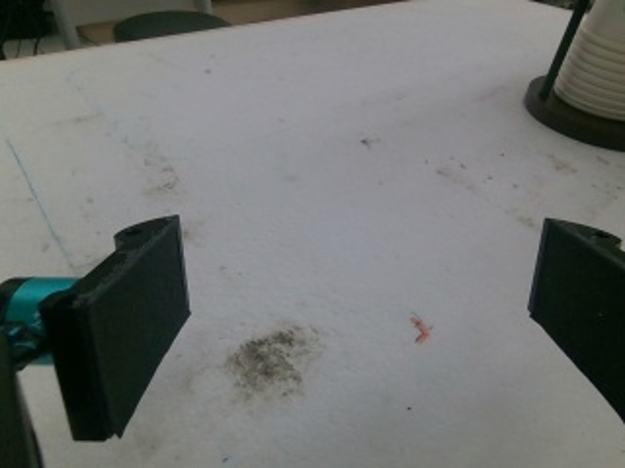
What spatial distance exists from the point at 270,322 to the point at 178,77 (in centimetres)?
25.8

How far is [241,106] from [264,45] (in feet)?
0.499

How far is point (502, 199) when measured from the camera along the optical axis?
0.713 ft

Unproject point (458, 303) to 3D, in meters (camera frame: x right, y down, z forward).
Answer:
(0.055, 0.026, 0.158)

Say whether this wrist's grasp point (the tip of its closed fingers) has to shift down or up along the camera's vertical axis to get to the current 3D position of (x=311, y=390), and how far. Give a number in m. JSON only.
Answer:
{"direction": "down", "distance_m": 0.041}

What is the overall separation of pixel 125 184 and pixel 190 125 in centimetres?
7.3

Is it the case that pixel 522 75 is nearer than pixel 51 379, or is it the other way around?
pixel 51 379

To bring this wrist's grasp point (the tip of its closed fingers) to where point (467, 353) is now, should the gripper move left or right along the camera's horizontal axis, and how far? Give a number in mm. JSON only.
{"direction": "right", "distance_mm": 40}

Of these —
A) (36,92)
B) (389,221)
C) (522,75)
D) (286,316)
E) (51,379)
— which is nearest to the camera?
(51,379)

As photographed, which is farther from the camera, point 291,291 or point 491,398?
point 291,291

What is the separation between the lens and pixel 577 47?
10.72 inches

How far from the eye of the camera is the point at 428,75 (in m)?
0.373

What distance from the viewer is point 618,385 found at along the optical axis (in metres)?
0.066

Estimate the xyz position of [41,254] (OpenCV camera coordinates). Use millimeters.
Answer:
(-106, 8, 167)

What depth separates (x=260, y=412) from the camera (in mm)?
121

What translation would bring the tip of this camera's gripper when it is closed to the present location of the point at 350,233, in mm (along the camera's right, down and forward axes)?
(5, -7, 76)

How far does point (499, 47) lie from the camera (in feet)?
1.442

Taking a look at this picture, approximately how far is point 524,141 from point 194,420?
257mm

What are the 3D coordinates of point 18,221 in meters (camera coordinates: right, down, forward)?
(-0.126, -0.005, 0.182)

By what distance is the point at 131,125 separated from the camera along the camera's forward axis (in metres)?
0.261

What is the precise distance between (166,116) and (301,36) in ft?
0.763

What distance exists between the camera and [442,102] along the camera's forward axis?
318mm

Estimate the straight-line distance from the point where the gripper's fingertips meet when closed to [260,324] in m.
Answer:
0.051

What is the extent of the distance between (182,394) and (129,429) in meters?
0.016

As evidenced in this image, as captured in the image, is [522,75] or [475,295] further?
[522,75]

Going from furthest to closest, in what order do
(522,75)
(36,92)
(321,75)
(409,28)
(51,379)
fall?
(409,28)
(522,75)
(321,75)
(36,92)
(51,379)

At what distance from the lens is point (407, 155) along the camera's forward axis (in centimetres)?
25.0
